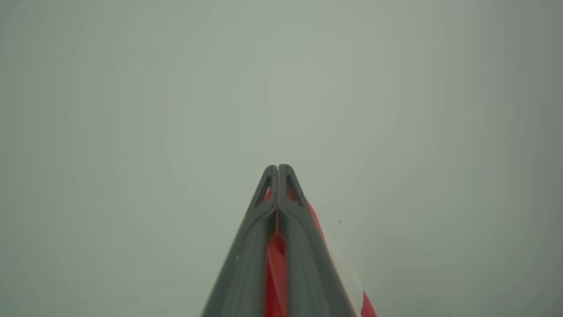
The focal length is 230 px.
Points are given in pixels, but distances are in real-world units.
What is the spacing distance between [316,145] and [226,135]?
0.17 meters

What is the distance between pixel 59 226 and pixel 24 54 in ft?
1.16

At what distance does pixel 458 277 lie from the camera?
0.46m

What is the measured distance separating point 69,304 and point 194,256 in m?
0.29

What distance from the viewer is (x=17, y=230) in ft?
1.37

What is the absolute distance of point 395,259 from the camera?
1.475 ft

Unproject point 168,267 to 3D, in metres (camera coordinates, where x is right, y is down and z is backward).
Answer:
(-0.222, 0.214, -0.430)

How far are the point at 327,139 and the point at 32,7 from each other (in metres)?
0.65

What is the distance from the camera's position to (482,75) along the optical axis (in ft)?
1.51

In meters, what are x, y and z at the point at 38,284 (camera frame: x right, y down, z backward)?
(-0.506, 0.261, -0.418)

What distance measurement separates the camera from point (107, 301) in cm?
42.3

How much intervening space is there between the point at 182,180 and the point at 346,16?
0.45m

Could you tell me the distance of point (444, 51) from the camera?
0.46m

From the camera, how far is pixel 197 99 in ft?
1.43

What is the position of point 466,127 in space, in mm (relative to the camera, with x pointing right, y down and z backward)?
(366, -62, -458)

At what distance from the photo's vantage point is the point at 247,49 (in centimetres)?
44.0

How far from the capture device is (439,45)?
0.46m

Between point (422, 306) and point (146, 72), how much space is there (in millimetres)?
724
